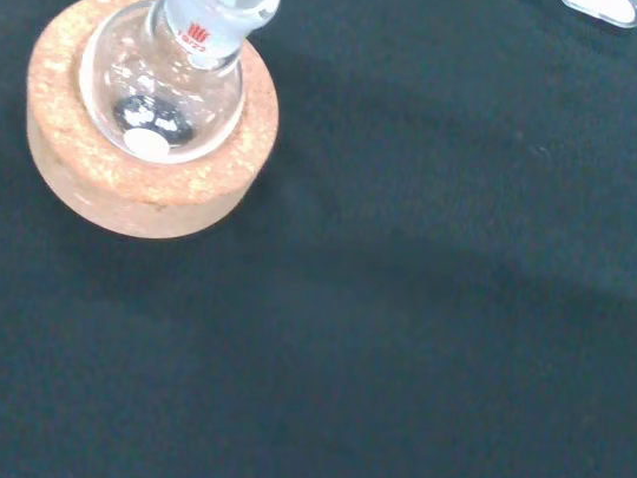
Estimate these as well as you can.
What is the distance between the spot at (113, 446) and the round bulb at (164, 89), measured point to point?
That's roughly 0.11 meters.
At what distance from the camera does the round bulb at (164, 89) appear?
About 0.21 meters from the camera.
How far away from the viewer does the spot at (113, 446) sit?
0.21 meters from the camera.
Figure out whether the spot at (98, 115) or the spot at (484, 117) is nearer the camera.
The spot at (98, 115), by the look of it.
